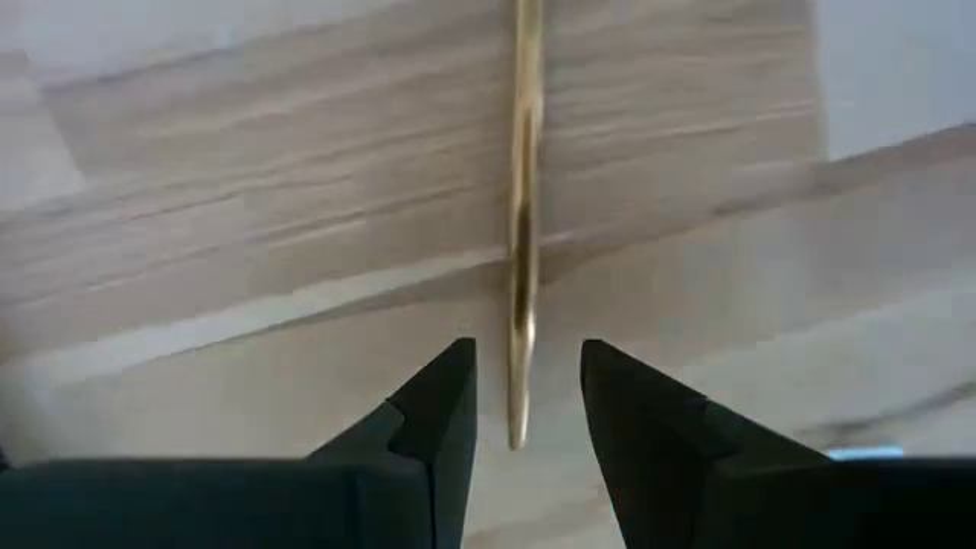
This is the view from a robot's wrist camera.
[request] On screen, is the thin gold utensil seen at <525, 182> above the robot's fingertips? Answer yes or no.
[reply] Yes.
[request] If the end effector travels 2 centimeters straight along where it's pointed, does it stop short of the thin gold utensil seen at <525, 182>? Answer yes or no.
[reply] Yes.
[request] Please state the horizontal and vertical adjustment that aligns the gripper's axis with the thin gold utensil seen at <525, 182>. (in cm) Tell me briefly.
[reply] Correction is 0.2 centimeters to the left and 3.6 centimeters up.
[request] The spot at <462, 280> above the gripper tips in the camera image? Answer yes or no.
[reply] Yes.
